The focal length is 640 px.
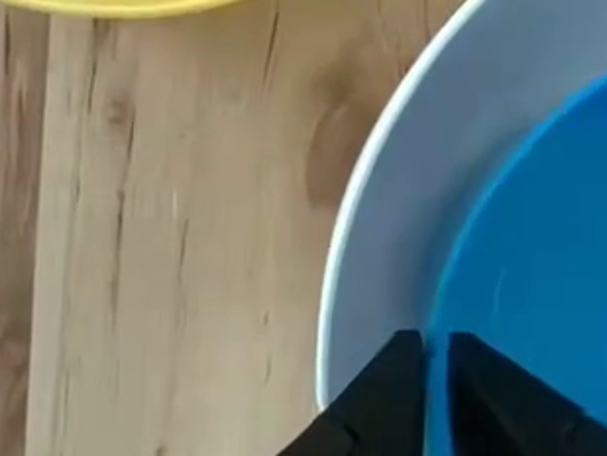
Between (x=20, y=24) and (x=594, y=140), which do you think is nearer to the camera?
(x=594, y=140)

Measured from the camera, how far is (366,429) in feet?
0.226

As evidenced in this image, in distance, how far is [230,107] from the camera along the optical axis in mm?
153

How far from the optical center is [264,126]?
15.5cm

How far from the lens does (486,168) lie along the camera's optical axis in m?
0.113

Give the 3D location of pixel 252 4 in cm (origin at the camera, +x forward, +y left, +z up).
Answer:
(15.1, 1.1, 5.1)

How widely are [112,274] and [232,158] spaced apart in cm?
3.9

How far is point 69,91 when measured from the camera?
149mm

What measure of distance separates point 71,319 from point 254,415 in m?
0.050

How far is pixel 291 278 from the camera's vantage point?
0.525 ft

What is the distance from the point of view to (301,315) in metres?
0.162

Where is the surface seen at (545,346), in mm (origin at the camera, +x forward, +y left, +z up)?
(134, -53, -26)

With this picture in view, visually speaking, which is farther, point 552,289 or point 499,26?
point 552,289

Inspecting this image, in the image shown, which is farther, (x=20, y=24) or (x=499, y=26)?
(x=20, y=24)

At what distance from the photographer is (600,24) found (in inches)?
4.23

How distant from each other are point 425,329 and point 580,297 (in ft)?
0.145

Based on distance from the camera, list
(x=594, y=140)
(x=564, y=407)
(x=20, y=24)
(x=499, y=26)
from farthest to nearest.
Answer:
(x=20, y=24)
(x=594, y=140)
(x=499, y=26)
(x=564, y=407)

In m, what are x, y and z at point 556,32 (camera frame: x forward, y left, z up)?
(0.105, -0.043, 0.033)

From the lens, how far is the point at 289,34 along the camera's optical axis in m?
0.153

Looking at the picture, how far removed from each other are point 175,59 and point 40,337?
7.1 centimetres

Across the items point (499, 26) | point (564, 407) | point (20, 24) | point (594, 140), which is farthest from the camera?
point (20, 24)
